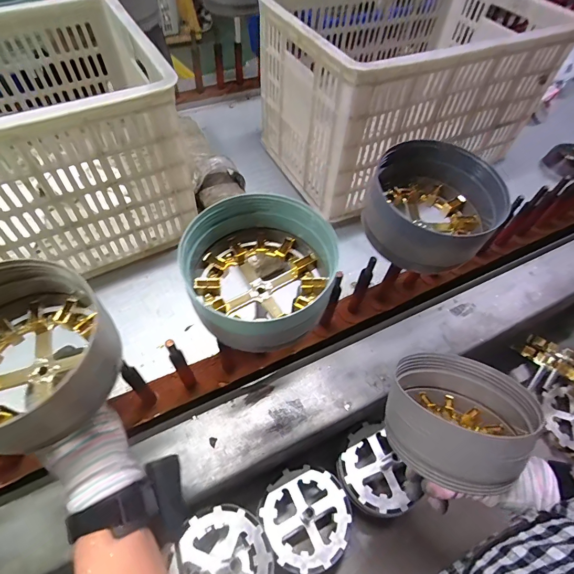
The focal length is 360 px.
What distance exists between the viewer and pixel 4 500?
42.0 centimetres

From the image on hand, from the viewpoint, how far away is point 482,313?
1.939ft

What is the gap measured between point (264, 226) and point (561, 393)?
2.244ft

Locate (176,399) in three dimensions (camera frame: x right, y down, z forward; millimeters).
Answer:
(-143, 144, 468)

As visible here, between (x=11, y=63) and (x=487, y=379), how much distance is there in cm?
81.3

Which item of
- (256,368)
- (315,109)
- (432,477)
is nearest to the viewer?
(432,477)

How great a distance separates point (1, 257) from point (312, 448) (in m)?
0.519

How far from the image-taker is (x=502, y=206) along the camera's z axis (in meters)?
0.381

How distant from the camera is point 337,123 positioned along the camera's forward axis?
1.730ft

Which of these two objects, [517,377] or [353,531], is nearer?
[353,531]

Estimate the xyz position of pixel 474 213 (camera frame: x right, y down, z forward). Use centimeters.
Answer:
(22.2, -8.7, 42.8)

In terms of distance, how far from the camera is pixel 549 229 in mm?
664

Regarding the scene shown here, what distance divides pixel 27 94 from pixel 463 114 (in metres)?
0.746

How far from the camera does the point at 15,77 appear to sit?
581mm

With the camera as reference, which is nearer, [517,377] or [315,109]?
[315,109]

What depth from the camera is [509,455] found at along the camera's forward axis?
308 mm

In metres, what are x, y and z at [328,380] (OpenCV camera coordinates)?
(0.060, 0.133, 0.517)

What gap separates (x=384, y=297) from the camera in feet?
1.884

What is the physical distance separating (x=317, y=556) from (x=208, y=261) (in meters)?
0.425

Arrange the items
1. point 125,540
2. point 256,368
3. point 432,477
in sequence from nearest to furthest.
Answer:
point 125,540 < point 432,477 < point 256,368

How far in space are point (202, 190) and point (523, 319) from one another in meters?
0.583

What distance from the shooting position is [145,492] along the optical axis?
32.8cm

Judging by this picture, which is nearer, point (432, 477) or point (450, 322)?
point (432, 477)
